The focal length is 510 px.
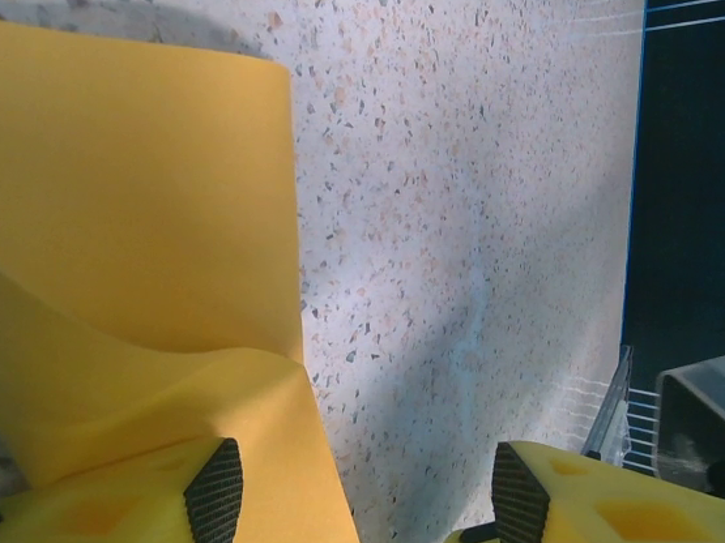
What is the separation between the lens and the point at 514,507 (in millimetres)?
84

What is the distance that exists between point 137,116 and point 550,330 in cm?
28.5

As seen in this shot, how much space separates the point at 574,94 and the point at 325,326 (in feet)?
0.81

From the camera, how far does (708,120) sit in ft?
1.72

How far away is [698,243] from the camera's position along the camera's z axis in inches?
21.94

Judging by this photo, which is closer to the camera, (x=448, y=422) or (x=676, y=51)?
(x=448, y=422)

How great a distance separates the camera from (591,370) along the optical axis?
1.440ft

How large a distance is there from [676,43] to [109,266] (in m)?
0.62

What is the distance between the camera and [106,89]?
0.237 feet

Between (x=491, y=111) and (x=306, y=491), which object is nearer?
(x=306, y=491)

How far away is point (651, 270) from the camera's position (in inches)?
23.19

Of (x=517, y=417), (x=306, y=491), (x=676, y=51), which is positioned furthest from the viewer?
(x=676, y=51)

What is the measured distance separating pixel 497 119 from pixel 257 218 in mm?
141

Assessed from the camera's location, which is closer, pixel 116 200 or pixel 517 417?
pixel 116 200

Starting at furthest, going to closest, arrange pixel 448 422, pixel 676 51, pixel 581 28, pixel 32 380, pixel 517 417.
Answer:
pixel 676 51
pixel 581 28
pixel 517 417
pixel 448 422
pixel 32 380

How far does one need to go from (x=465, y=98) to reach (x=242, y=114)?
11.1 cm

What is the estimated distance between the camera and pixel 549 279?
0.973 ft

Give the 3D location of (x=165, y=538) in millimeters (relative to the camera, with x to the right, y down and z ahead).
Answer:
(-25, 34, 64)

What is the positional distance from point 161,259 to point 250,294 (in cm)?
2.0

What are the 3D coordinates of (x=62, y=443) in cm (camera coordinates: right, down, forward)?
(-4.4, 2.5, 7.3)

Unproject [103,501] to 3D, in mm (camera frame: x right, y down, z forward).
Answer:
(-35, 31, 67)

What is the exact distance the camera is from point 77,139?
70mm

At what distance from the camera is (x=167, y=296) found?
8.5cm
